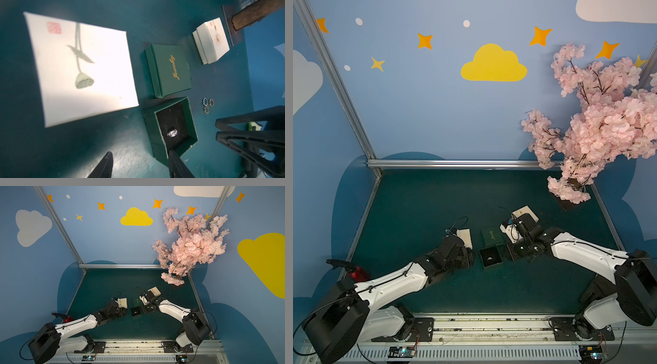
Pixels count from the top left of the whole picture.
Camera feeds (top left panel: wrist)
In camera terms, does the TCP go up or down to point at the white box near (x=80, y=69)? Up.
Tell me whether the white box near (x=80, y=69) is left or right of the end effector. Left.
